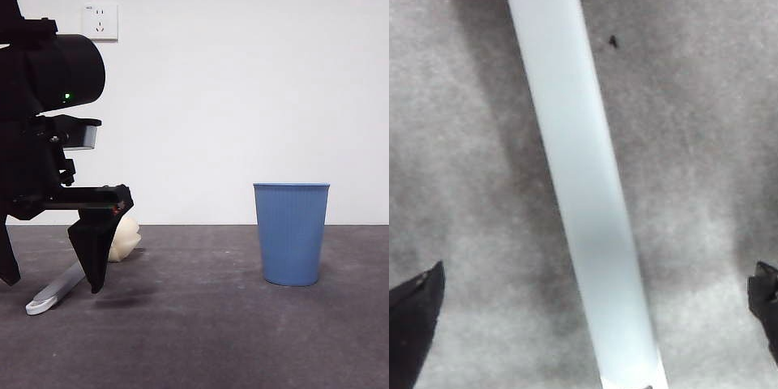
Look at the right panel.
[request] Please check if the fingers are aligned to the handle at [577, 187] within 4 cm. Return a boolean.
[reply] true
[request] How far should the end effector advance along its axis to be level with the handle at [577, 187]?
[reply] 7 mm
